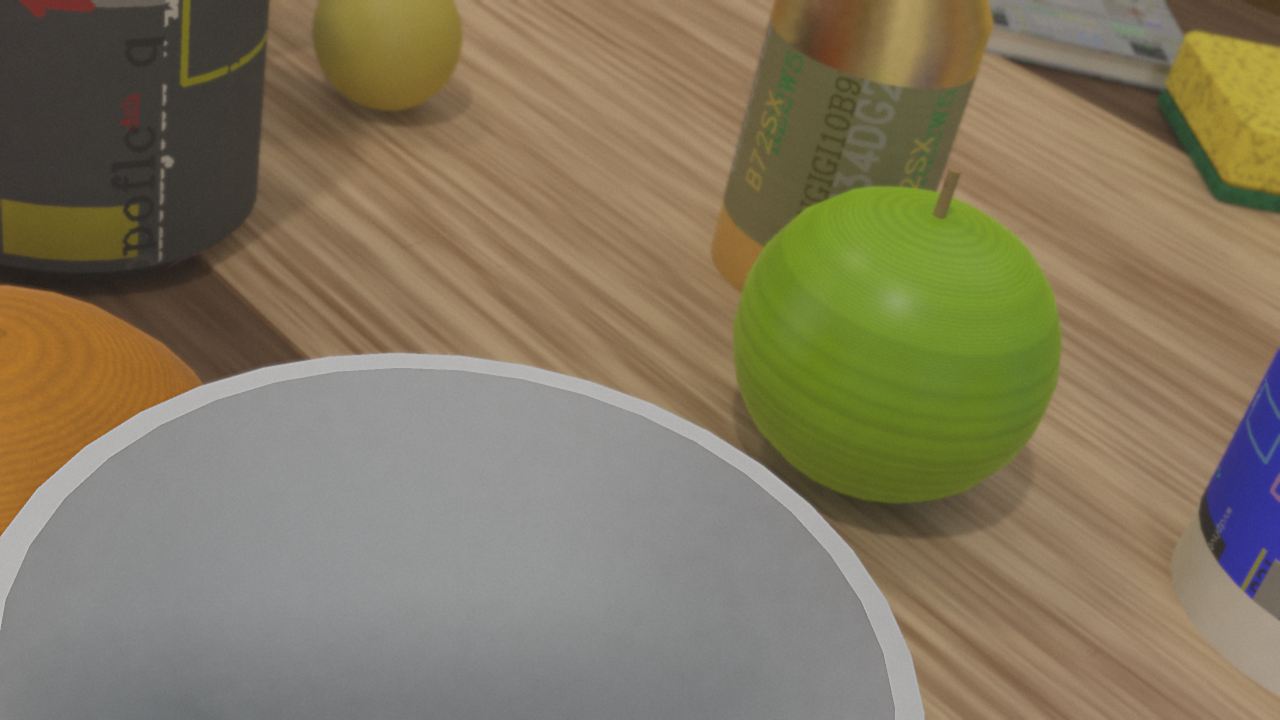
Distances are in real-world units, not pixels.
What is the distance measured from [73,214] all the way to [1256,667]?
25.1 cm

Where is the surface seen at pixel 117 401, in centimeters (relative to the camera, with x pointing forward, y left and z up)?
(20.4, 6.8, -0.5)

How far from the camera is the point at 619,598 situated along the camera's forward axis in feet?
0.654

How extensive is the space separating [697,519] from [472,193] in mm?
225

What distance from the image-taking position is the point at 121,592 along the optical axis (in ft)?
0.569

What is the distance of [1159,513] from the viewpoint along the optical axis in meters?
0.341

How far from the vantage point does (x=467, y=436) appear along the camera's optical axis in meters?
0.191

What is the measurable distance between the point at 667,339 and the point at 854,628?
197 millimetres

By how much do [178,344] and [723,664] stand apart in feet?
0.575

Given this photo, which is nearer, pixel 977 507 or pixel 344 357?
pixel 344 357

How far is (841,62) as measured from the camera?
343 millimetres

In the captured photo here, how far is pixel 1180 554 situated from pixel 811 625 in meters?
0.174

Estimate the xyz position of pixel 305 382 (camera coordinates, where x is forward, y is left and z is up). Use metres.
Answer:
(0.179, 0.038, -0.003)

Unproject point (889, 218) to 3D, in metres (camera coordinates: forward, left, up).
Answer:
(0.299, -0.048, 0.027)

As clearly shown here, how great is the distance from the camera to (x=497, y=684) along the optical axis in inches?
8.44

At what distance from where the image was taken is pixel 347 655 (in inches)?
8.22

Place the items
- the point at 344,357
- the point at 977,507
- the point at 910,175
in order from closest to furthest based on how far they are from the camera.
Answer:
the point at 344,357
the point at 977,507
the point at 910,175

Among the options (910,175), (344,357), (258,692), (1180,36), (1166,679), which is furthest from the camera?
(1180,36)

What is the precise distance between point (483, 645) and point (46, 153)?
0.159 meters

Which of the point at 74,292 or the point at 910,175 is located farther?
the point at 910,175

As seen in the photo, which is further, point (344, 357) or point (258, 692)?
point (258, 692)

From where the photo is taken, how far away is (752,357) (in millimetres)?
306

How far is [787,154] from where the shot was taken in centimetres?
36.0
